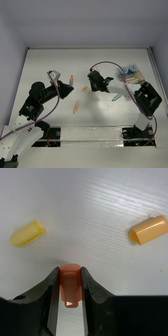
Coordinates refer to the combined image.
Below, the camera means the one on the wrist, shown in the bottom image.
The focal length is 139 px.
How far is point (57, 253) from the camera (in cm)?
19.7
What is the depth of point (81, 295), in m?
0.146
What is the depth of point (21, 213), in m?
0.187
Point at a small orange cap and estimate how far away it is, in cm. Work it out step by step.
Location: (70, 285)
Edges: (70, 263), (70, 307)
Size in the image = 307 − 263 = 44 px
Physical size ≈ 4.6 cm
Distance = focal length × physical size / size in the image = 139 × 4.6 / 44 = 14.5 cm
